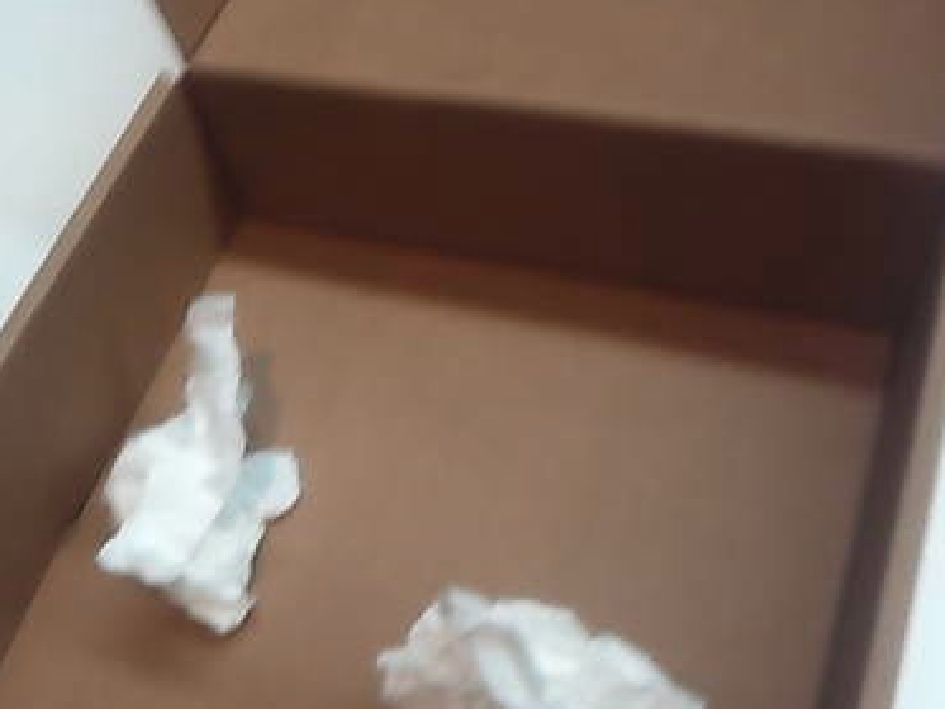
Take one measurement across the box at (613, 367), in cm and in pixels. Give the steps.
Physical span ≈ 20.3 cm
Edge pixels: (65, 235), (937, 446)
Apparent span = √((937 − 65)² + (446 − 235)²) = 897 px
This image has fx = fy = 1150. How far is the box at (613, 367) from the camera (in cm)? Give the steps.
Distance = focal length × physical span / apparent span = 1150 × 20.3 / 897 = 26.0 cm
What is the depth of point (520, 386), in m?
0.309
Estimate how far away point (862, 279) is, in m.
0.279
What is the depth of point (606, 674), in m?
0.236
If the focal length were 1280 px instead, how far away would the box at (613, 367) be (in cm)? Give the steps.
Distance = focal length × physical span / apparent span = 1280 × 20.3 / 897 = 29.0 cm
